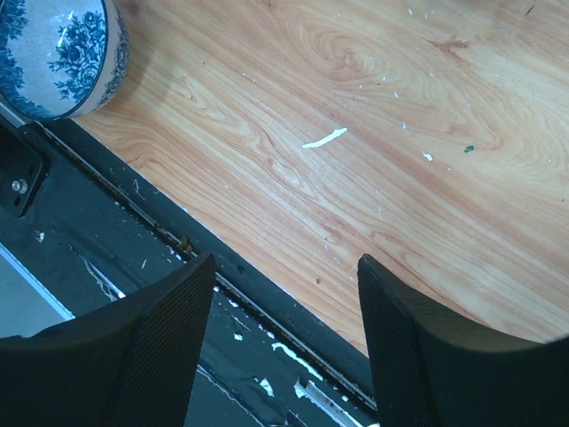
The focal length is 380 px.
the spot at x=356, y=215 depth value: 10 inches
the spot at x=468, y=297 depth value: 9 inches
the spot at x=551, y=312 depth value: 9 inches
